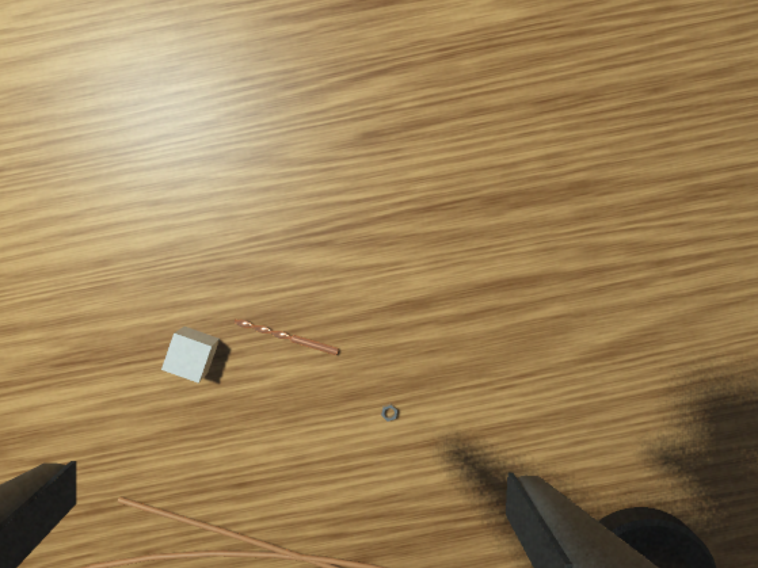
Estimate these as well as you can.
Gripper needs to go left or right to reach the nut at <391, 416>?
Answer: Right.
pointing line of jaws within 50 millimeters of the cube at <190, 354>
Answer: No.
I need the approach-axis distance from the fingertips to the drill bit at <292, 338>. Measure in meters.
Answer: Approx. 0.279 meters.
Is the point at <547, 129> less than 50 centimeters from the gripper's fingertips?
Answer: Yes.
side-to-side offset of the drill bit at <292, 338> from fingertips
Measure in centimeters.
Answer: Left by 2.3 centimeters.
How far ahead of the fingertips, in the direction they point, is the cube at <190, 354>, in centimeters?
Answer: Approx. 26.0 centimeters.
